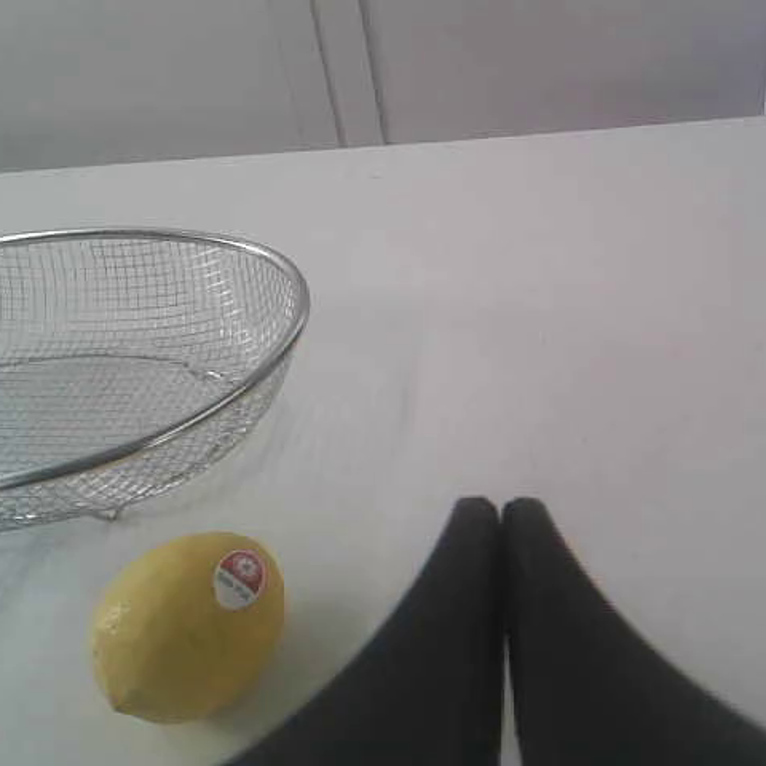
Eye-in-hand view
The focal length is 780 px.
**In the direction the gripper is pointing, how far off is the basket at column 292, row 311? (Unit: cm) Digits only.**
25.3

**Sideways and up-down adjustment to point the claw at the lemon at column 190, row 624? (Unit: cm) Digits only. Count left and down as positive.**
[9.3, 9.3]

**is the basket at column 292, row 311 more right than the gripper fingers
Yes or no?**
No

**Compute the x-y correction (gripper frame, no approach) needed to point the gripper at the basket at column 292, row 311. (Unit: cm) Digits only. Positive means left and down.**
[9.0, 3.9]

